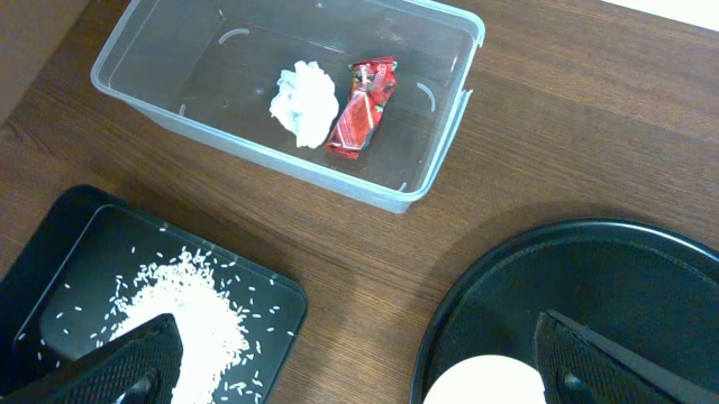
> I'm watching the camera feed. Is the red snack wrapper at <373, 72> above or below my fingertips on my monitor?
above
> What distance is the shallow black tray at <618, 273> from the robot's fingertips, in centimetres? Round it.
36 cm
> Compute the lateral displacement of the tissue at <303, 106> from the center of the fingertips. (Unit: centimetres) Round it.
left 6 cm
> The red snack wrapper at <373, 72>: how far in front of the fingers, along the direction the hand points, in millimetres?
345 mm
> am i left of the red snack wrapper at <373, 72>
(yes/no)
yes
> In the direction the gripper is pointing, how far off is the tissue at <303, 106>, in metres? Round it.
0.31 m
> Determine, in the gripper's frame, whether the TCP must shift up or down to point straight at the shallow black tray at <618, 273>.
down
